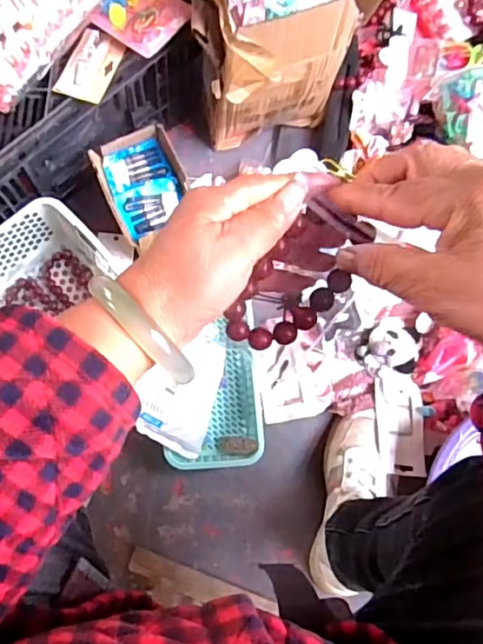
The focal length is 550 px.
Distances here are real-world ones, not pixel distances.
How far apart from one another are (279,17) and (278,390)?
426 millimetres

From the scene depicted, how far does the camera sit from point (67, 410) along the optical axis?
9.62 inches

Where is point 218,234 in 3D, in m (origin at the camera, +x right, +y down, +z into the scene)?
(-0.013, -0.041, 0.271)

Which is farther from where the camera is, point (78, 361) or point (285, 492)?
point (285, 492)

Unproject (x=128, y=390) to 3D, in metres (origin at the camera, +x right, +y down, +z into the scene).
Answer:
(-0.056, 0.034, 0.263)

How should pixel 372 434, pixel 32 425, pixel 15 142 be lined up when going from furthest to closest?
pixel 372 434
pixel 15 142
pixel 32 425

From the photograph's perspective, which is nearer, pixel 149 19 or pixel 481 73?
pixel 149 19

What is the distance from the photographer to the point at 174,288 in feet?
0.87

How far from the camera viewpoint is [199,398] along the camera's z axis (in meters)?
0.72

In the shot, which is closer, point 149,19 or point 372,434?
point 149,19

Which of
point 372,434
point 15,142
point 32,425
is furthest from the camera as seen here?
point 372,434

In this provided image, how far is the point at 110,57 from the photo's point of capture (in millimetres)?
640

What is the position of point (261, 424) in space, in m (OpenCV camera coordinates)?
(0.022, 0.136, 0.721)

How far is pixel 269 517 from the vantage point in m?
0.75

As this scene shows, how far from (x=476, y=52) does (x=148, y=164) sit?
1.623 feet

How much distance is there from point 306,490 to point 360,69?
0.59 metres

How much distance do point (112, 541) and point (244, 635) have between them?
0.54 meters

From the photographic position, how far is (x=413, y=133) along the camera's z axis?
82.1 centimetres

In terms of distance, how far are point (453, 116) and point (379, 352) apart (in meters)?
0.33

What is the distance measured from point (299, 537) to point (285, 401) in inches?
7.38

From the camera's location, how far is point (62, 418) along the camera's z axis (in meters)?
0.24

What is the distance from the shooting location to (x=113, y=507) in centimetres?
73.1

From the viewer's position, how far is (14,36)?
22.31 inches
